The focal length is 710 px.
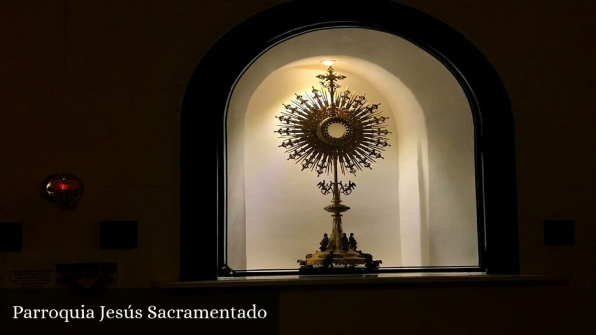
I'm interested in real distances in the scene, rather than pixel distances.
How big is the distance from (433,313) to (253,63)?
1.18m

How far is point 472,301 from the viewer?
2629mm

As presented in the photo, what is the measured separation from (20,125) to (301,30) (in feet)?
3.58

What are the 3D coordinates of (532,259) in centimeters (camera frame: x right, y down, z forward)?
(91, 36, 276)

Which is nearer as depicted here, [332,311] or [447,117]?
[332,311]

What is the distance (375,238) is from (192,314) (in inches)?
47.3

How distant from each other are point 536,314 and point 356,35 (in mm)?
1314

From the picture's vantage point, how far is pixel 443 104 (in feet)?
10.3

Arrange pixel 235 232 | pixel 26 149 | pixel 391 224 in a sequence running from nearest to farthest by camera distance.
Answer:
1. pixel 26 149
2. pixel 235 232
3. pixel 391 224

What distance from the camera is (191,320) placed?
247cm

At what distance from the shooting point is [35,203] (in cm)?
243

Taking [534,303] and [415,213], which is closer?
[534,303]

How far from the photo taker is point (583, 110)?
287 cm

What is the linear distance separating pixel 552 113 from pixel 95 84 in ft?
5.79

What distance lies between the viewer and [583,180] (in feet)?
9.30

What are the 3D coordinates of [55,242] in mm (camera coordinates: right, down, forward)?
(-828, 256, 2436)

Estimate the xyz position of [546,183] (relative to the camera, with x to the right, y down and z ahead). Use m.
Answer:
(0.98, 0.06, 2.80)

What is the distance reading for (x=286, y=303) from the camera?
2514 mm

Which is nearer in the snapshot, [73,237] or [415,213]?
[73,237]

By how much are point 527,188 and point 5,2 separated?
205 centimetres

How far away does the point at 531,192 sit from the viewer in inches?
110

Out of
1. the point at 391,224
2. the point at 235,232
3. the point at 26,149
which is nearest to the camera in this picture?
the point at 26,149

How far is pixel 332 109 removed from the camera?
3.14m
